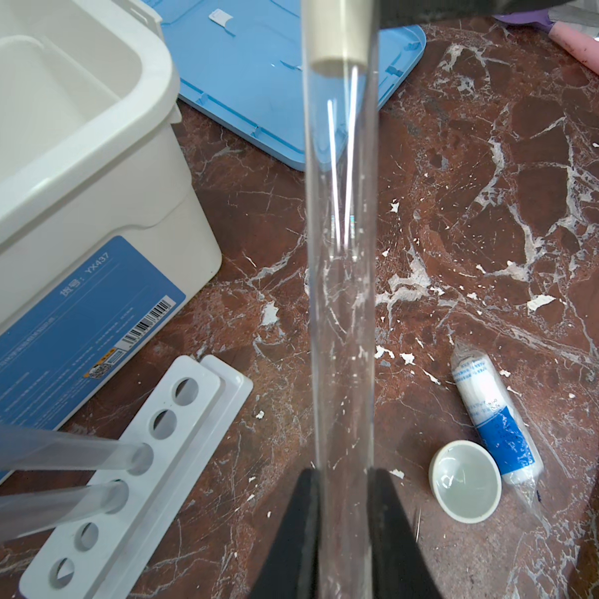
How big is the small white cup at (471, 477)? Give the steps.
Physical span ≈ 4.5 cm
Opposite edges: (436, 498), (496, 464)
Span in pixels = √((496 - 436)² + (498 - 464)²) = 69 px
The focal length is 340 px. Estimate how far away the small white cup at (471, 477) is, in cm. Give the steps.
Distance = focal length × physical span / span in pixels = 340 × 4.5 / 69 = 22.2 cm
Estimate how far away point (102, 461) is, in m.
0.175
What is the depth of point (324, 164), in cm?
6.6
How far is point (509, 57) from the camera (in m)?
0.420
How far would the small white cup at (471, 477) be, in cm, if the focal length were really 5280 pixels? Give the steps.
Distance = focal length × physical span / span in pixels = 5280 × 4.5 / 69 = 344.3 cm
